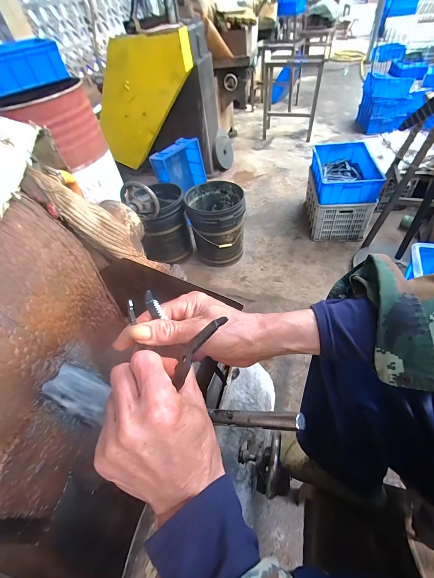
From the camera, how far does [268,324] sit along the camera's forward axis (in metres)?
0.265

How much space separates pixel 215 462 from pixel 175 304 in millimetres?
142

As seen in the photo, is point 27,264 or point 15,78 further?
point 15,78

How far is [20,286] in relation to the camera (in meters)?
0.410

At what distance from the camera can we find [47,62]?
5.204ft

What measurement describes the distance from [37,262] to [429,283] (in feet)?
1.745

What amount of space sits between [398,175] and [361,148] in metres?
0.352

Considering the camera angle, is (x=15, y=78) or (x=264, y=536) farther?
(x=15, y=78)

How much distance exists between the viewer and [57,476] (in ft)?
1.447

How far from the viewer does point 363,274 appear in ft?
1.011

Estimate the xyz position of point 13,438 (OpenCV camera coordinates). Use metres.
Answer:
(-0.283, 0.210, 0.382)

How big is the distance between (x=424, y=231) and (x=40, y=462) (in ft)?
7.228

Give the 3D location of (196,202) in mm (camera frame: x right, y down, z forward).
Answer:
(-127, -560, 1835)

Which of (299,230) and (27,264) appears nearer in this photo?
(27,264)

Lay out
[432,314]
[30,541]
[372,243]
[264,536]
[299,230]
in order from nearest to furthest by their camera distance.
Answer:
[432,314], [30,541], [264,536], [372,243], [299,230]

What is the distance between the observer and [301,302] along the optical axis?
62.06 inches

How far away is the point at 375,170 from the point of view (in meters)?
1.891

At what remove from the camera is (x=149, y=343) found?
0.253 m

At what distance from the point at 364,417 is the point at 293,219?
2082 millimetres

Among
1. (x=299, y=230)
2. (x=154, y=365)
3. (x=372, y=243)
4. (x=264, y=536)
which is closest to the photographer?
(x=154, y=365)

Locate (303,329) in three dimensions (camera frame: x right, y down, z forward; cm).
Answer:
(8.7, 4.1, 26.7)

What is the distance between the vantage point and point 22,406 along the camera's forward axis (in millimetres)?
389

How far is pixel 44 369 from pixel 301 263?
1.664 metres
